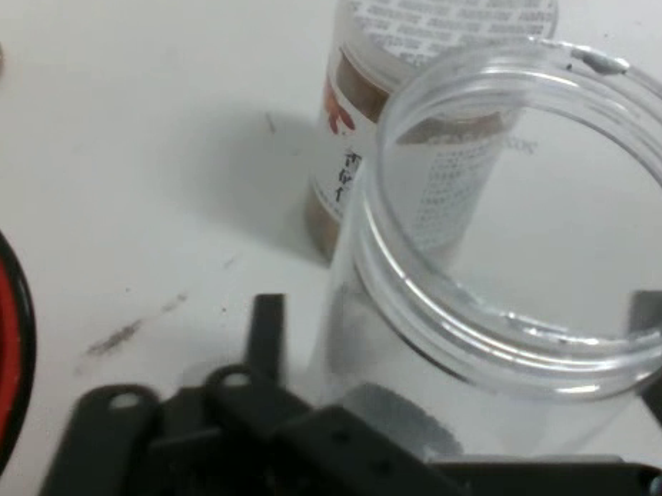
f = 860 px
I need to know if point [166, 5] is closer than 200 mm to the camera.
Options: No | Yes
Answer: No
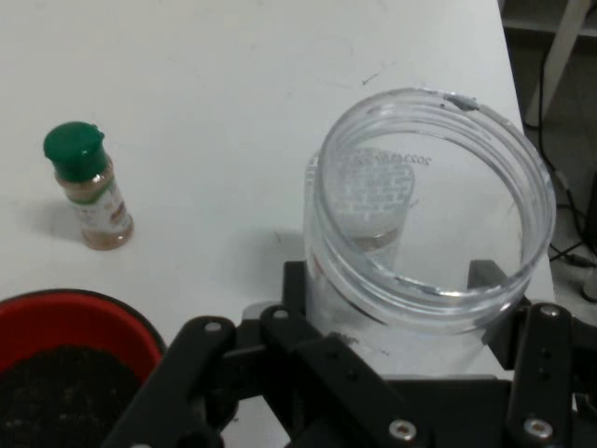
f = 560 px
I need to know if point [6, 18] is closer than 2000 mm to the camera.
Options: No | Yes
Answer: Yes
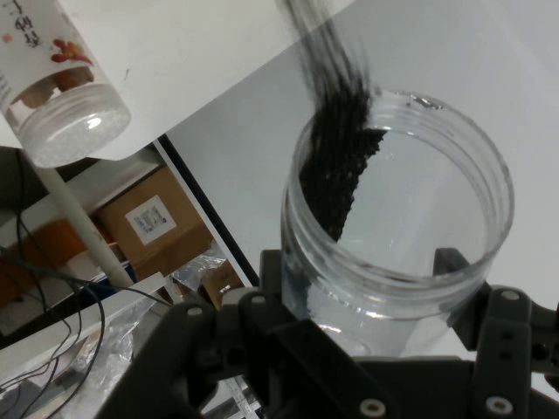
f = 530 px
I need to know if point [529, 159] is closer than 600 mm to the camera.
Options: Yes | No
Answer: No
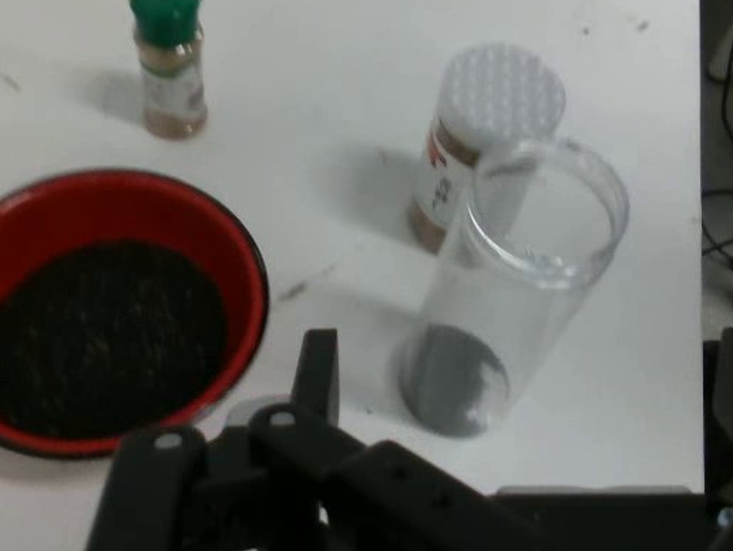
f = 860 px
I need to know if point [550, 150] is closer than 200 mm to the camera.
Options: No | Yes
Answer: No
